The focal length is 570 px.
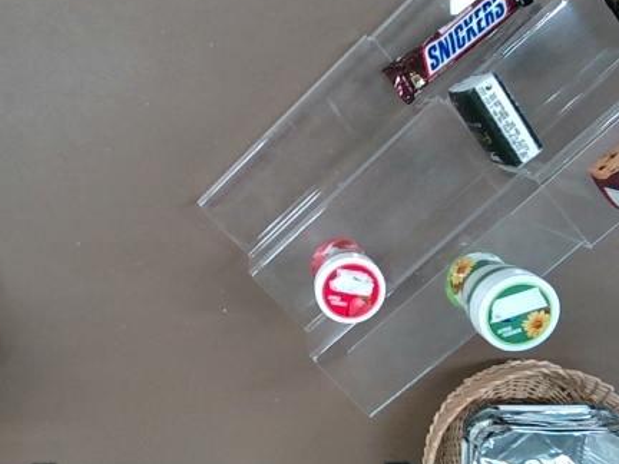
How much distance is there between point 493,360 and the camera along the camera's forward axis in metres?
0.65

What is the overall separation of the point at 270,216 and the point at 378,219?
0.12 metres

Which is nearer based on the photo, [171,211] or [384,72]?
[384,72]

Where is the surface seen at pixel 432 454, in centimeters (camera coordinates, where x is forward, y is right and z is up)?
(60.6, 13.0, -23.8)

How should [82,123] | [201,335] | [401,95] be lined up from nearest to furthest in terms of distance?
[401,95] → [82,123] → [201,335]

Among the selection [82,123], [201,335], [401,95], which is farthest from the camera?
[201,335]

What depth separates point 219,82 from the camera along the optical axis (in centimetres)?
56.5

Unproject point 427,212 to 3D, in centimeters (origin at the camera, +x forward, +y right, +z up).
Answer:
(61.1, 12.3, 2.0)

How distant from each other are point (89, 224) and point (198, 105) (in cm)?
17.0

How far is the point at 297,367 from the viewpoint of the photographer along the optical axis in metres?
0.63

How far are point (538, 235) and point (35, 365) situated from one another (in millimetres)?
554

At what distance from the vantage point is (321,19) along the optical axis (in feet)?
1.84

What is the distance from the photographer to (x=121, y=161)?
57.3 cm

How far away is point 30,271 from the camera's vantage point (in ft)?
1.94

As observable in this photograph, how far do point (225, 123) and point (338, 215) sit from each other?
0.15 metres

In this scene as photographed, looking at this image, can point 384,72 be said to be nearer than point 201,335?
Yes

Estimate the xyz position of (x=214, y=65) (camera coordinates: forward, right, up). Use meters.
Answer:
(0.561, -0.093, 0.162)

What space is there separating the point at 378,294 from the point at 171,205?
0.28m

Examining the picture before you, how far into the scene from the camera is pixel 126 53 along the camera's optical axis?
1.816 ft

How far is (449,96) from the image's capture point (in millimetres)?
515

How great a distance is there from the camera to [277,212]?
0.59 meters

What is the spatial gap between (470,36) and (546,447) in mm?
420
